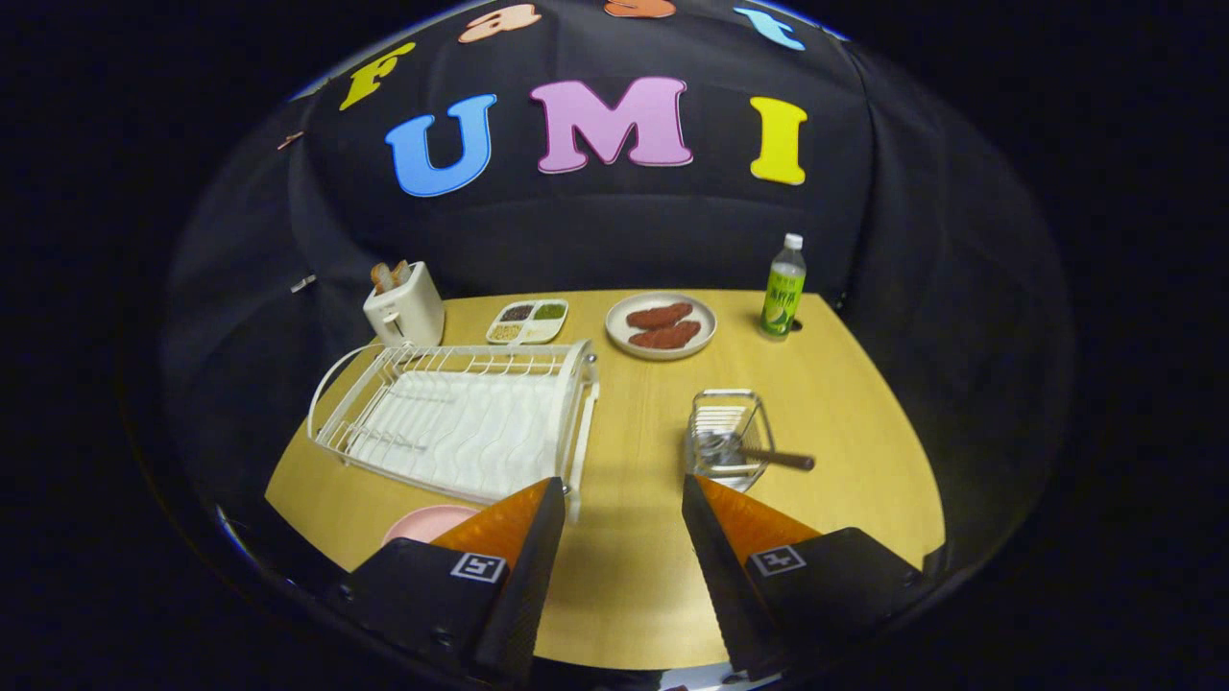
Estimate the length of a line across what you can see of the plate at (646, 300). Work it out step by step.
True span ≈ 20.2 cm
Edges: (606, 326), (715, 326)
Span in pixels = 715 - 606 = 109 px
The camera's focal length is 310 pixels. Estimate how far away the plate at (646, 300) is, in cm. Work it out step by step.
Depth = focal length · true span / span in pixels = 310 · 20.2 / 109 = 57.4 cm
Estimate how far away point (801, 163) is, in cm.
54.1
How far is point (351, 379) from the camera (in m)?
0.507
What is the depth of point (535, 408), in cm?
41.9
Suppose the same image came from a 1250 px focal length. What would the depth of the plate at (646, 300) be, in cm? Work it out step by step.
Depth = focal length · true span / span in pixels = 1250 · 20.2 / 109 = 231.7 cm
